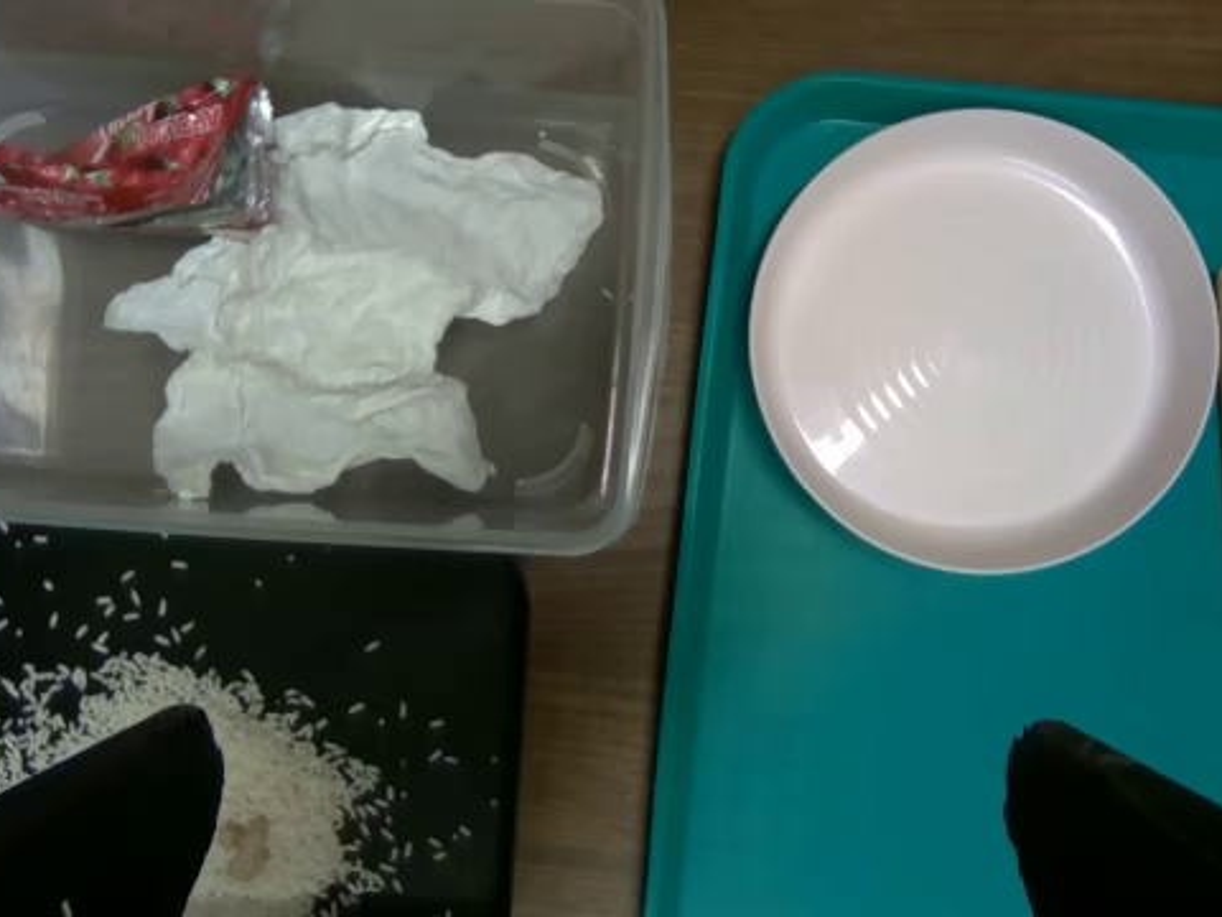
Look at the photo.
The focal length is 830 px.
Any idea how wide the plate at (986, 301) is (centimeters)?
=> 18.7 cm
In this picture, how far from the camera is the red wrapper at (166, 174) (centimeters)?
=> 31.7 cm
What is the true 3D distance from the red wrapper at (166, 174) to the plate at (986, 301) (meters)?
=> 0.334 m
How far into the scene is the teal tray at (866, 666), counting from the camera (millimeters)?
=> 347 mm
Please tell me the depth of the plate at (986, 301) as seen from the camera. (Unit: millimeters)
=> 348 mm
